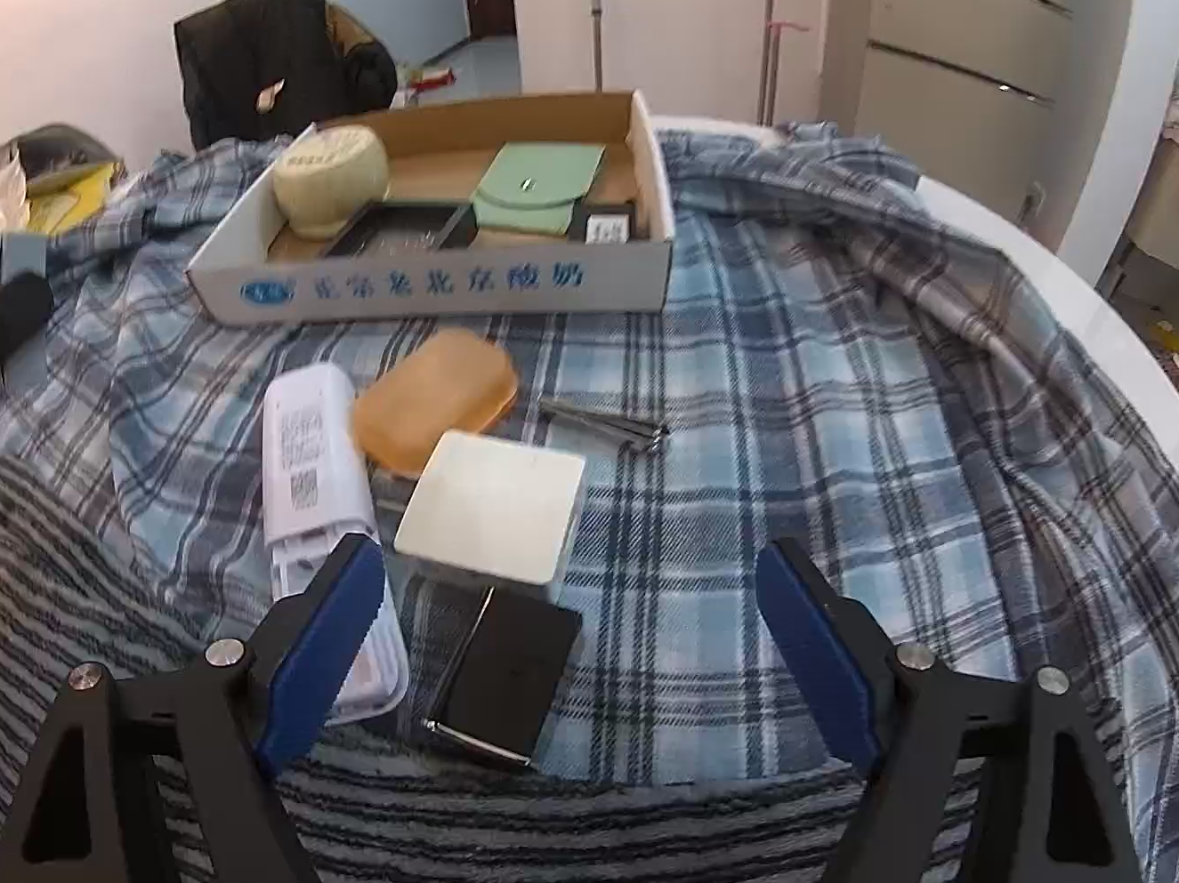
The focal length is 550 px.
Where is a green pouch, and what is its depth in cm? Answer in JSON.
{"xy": [537, 188], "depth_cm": 31.1}
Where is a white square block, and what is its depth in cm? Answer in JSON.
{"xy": [492, 503], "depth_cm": 15.9}
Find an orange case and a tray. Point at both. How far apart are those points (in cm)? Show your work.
Orange case: pixel (434, 397), depth: about 19.2 cm
Tray: pixel (434, 285), depth: about 23.4 cm
Gap in the image plane: about 5.0 cm
Depth gap = 23.4 - 19.2 = 4.2 cm
Distance = sqrt(gap in the image plane^2 + depth gap^2) = sqrt(5.0^2 + 4.2^2) = 6.5 cm
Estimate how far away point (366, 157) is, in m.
0.284
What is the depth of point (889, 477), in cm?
17.7
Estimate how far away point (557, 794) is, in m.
0.102
